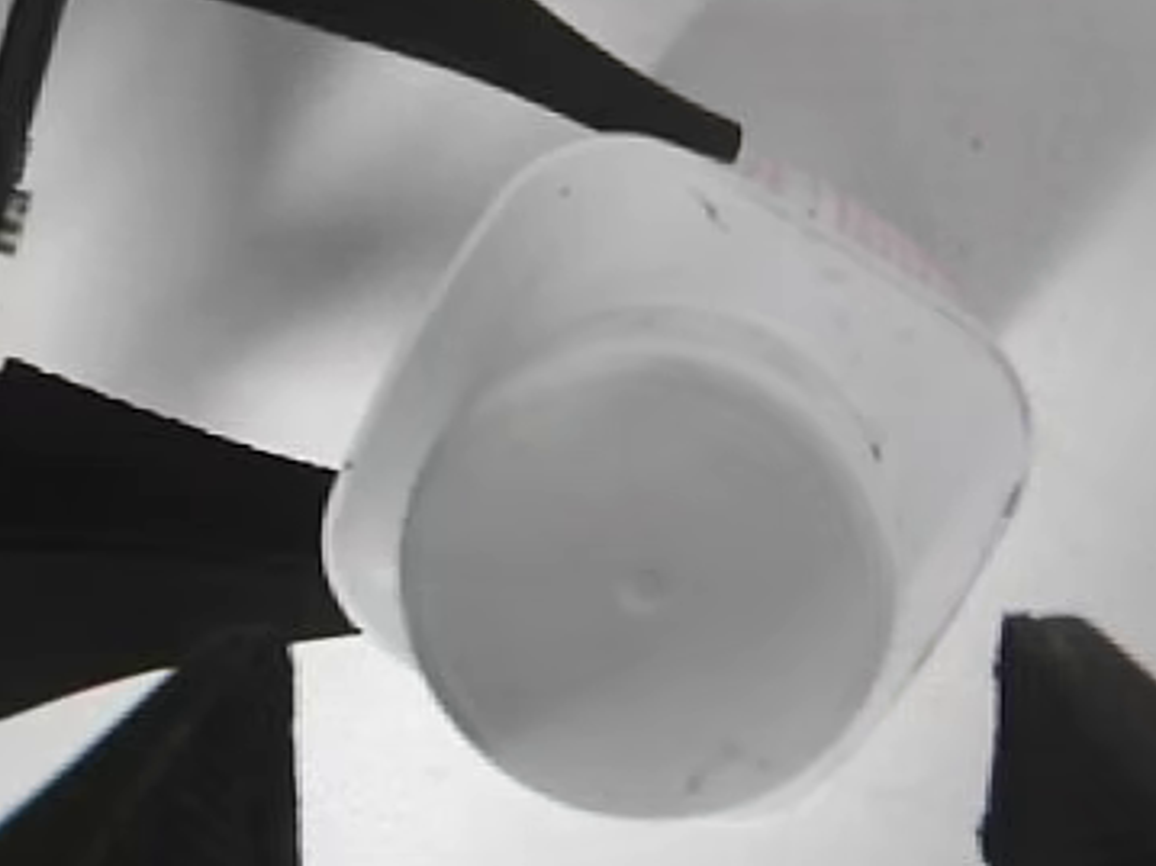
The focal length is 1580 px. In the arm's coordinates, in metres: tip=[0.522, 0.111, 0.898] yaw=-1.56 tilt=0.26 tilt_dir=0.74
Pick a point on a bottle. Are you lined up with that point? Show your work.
Bottle: at (912, 384)
Where the gripper would land: (648, 733)
Gap right in the picture ≈ 0.019 m
Gap up in the picture ≈ 0.023 m
Picture right, in the arm's axes = (cos(yaw), sin(yaw)) = (cos(-1.56), sin(-1.56)) = (0.011, -1.000)
Picture up, in the arm's axes = (-sin(yaw), cos(yaw)) = (1.000, 0.011)
Move = gap right · picture right + gap up · picture up = 0.019 · (0.011, -1.000) + 0.023 · (1.000, 0.011) = (0.023, -0.019) m
Goal = tip + move = (0.522, 0.111) + (0.023, -0.019) = (0.545, 0.092) m
Length of the move = √(0.023² + (-0.019)²) = 0.030 m
Lined up (within 0.02 m)? 0.030 ≥ 0.02, so no
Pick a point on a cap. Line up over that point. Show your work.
Cap: at (648, 574)
Where the gripper would land: (648, 733)
Gap right in the picture ≈ -0.001 m
Gap up in the picture ≈ 0.013 m
Picture right, in the arm's axes = (cos(yaw), sin(yaw)) = (cos(-1.56), sin(-1.56)) = (0.011, -1.000)
Picture up, in the arm's axes = (-sin(yaw), cos(yaw)) = (1.000, 0.011)
Move = gap right · picture right + gap up · picture up = -0.001 · (0.011, -1.000) + 0.013 · (1.000, 0.011) = (0.013, 0.001) m
Goal = tip + move = (0.522, 0.111) + (0.013, 0.001) = (0.535, 0.112) m
Length of the move = √(0.013² + 0.001²) = 0.013 m
Lined up before moving (within 0.02 m)? 0.013 < 0.02, so yes
